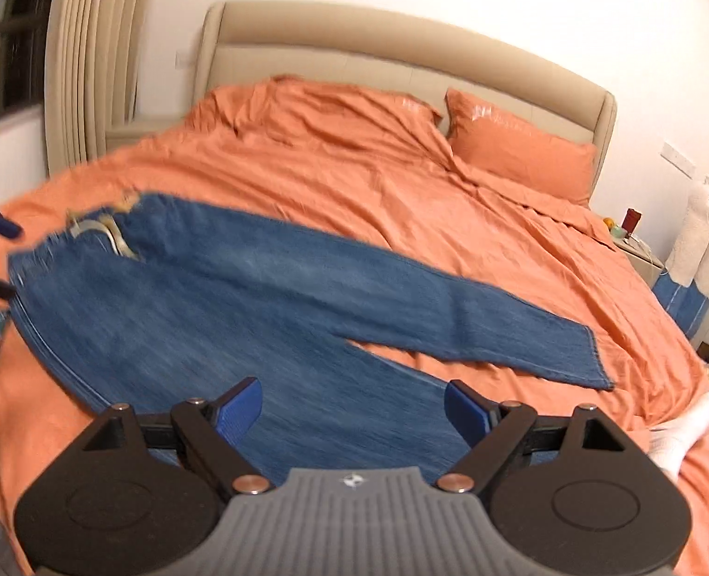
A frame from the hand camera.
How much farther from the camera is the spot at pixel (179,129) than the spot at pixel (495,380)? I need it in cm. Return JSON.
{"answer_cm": 67.8}
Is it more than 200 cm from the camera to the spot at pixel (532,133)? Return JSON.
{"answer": false}
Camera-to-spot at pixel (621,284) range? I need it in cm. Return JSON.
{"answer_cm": 70.1}
